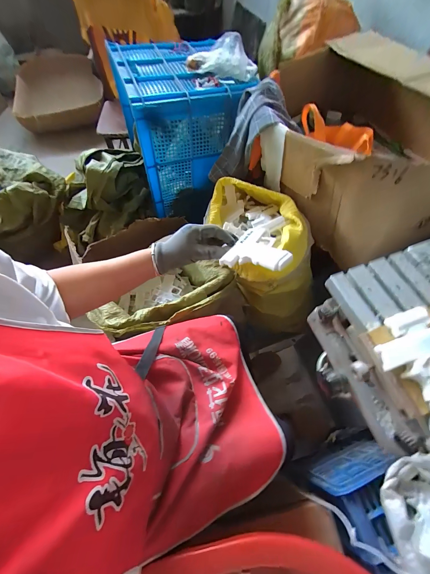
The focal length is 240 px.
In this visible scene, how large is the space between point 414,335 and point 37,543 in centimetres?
36.7

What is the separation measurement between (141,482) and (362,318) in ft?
1.06

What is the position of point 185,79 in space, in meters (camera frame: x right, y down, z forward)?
(-0.107, -0.765, 0.881)

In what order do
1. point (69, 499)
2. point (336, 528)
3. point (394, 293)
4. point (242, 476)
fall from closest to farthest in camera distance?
point (69, 499) < point (394, 293) < point (242, 476) < point (336, 528)

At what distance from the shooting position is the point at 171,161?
3.051 ft

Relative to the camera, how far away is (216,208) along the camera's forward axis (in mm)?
828

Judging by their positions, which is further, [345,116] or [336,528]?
[345,116]

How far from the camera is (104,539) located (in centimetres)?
20.5

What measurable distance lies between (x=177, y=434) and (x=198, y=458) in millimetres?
60

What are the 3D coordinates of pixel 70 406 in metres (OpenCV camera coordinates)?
(-0.122, 0.101, 0.202)

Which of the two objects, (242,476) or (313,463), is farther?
(313,463)

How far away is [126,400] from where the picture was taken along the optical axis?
0.28 metres

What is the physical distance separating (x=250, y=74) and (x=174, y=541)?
4.343 feet

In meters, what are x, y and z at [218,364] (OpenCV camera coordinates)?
(0.008, 0.187, 0.580)

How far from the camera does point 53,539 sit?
0.17 metres

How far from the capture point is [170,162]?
932mm

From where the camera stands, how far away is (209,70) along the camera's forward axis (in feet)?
2.86

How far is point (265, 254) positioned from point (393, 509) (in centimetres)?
48.5

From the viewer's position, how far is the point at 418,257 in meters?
0.42

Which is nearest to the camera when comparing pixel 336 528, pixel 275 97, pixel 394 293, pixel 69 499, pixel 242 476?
pixel 69 499

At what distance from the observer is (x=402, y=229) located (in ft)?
2.17

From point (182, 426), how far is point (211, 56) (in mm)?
1159
